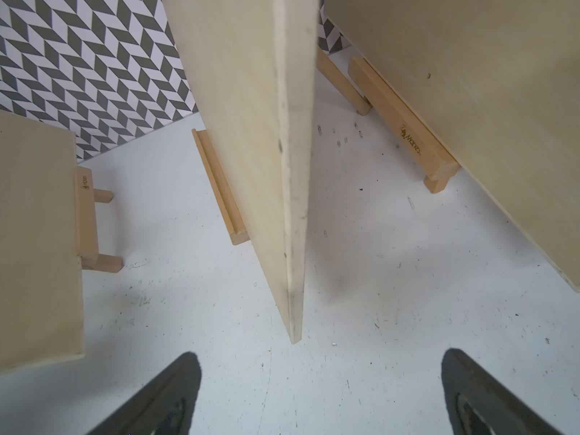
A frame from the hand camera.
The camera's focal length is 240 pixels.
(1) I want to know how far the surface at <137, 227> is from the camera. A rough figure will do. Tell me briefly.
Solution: 38 cm.
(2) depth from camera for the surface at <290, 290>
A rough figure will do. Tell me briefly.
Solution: 12 cm.
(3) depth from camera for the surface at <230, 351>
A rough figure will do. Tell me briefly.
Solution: It's 25 cm away.
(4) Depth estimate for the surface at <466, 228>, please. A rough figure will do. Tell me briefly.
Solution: Maybe 23 cm.
